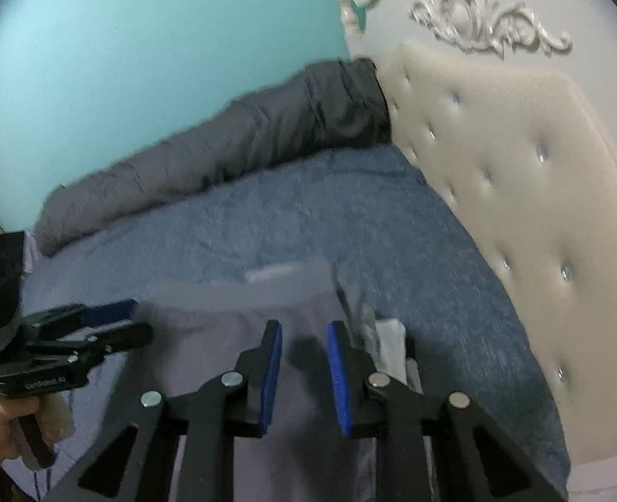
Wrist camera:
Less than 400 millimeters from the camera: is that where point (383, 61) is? No
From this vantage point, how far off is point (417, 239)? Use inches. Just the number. 18.6
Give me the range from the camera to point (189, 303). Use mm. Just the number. 182
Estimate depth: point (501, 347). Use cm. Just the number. 28.2
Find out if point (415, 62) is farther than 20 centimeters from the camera Yes
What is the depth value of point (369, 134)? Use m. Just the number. 0.704
